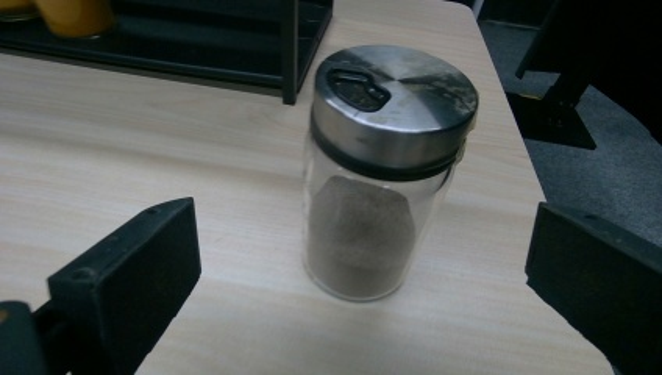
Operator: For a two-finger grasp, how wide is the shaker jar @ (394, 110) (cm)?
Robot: 7
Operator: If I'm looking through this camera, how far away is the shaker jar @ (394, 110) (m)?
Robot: 0.14
